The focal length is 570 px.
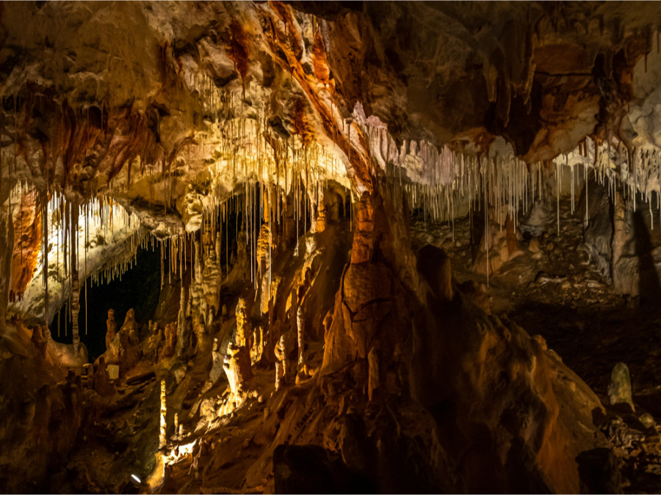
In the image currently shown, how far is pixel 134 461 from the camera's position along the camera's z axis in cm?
1334

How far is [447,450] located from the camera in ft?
22.7

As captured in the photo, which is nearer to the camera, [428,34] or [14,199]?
[428,34]

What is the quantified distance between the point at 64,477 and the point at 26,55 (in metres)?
8.56

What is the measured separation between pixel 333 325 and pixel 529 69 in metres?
4.70

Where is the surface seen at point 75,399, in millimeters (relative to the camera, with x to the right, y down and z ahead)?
(-5792, 3450, 13039)

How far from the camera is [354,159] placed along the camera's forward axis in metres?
11.0

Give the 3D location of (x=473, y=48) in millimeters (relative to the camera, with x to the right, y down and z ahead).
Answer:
(1845, -2571, 7422)

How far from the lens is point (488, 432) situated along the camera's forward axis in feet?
23.1

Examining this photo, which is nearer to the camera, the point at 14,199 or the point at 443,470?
the point at 443,470

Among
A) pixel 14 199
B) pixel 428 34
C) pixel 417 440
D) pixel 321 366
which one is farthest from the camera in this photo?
pixel 14 199

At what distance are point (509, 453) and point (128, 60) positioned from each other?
8304mm

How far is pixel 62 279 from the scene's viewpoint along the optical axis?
50.8 ft

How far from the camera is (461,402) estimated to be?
24.1 ft

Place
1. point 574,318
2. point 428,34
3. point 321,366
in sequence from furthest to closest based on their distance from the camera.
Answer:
point 574,318
point 321,366
point 428,34

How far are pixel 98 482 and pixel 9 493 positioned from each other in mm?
2011

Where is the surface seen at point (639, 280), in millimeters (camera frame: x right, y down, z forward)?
(7425, 795, 13812)

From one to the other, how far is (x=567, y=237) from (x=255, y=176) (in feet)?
27.4

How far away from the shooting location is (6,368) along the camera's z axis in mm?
11758

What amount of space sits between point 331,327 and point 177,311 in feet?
33.5

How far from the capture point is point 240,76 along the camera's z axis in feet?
33.3

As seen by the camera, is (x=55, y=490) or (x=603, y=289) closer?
(x=55, y=490)

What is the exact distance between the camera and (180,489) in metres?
9.36
